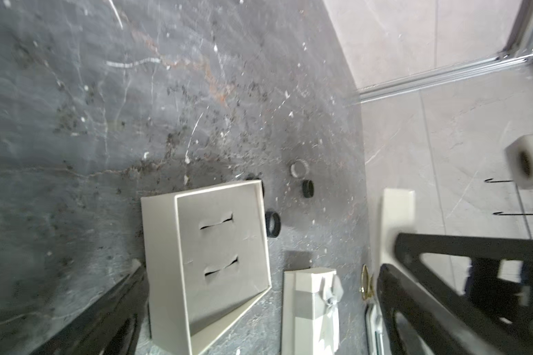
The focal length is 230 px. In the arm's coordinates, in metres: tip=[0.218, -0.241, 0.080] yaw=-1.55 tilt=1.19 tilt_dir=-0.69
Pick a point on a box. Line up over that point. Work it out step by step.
Box: at (203, 226)
Where the gripper would land: (186, 273)
Gap right in the picture: about 0.008 m
Gap up in the picture: about 0.022 m
Picture right, in the arm's axes = (cos(yaw), sin(yaw)) = (cos(-1.55), sin(-1.55)) = (0.021, -1.000)
Picture up, in the arm's axes = (-sin(yaw), cos(yaw)) = (1.000, 0.021)
Move = gap right * picture right + gap up * picture up = 0.008 * (0.021, -1.000) + 0.022 * (1.000, 0.021) = (0.022, -0.008) m
Goal = tip + move = (0.218, -0.241) + (0.022, -0.008) = (0.240, -0.249) m
Distance to move = sqrt(0.022^2 + (-0.008)^2) = 0.023 m
Lined up already (within 0.02 m)? 0.023 >= 0.02, so no
